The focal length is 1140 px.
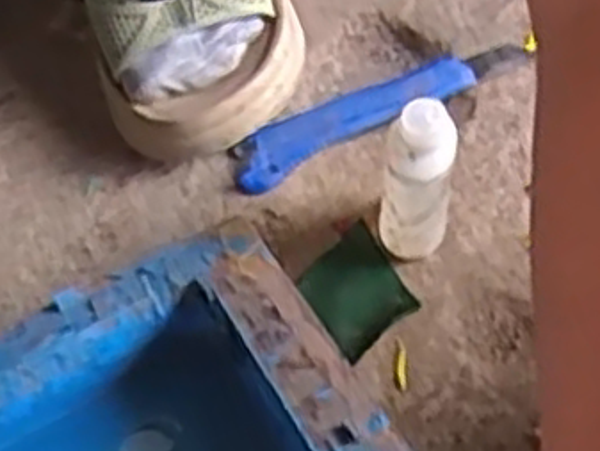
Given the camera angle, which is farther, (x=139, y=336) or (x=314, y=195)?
(x=314, y=195)

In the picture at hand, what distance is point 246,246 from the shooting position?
500 mm

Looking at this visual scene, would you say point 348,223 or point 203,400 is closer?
point 203,400

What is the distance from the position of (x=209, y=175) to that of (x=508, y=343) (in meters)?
0.169

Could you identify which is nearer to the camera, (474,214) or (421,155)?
(421,155)

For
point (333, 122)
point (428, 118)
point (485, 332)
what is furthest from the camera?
point (333, 122)

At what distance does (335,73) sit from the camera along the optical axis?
61.6 centimetres

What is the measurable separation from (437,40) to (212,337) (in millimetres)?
224

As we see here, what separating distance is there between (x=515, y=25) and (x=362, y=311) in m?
0.193

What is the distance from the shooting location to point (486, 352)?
0.523 m

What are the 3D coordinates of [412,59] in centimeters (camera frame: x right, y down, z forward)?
(6.1, -9.0, 61.5)

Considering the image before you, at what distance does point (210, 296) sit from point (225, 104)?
0.109 m

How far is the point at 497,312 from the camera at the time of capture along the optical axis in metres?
0.531

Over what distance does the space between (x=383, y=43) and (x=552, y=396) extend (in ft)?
1.252

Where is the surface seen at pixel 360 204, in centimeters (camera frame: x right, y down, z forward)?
(3.0, -1.1, 56.2)

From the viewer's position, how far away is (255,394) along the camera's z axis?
459 mm

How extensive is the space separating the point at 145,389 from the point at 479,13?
28.2cm

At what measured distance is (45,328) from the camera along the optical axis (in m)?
0.498

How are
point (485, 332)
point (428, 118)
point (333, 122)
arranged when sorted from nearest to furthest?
point (428, 118), point (485, 332), point (333, 122)

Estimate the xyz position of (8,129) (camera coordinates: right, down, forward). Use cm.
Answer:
(-15.1, -5.0, 60.1)

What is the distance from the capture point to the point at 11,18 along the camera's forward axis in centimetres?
65.0

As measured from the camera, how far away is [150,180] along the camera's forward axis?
0.575 m

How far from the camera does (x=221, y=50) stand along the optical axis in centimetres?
56.9
